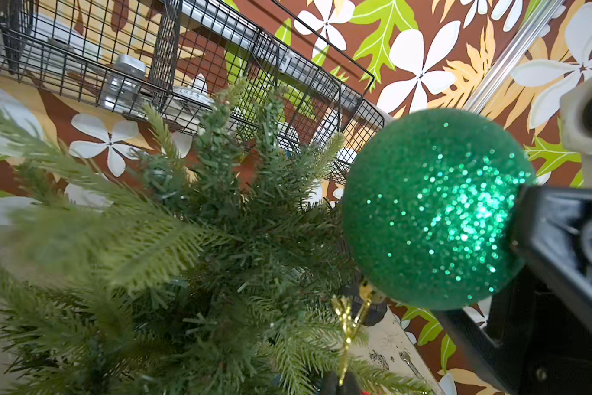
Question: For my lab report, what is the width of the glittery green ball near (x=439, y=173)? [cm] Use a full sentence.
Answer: Edge to edge, the glittery green ball near (x=439, y=173) spans 4.3 cm.

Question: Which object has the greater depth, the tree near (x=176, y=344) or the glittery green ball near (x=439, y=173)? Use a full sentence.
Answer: In terms of distance to the camera, between the tree near (x=176, y=344) and the glittery green ball near (x=439, y=173) the larger belongs to the tree.

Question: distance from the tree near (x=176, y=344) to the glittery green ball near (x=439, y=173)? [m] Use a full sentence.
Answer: The straight-line distance between the tree near (x=176, y=344) and the glittery green ball near (x=439, y=173) is 0.211 m.

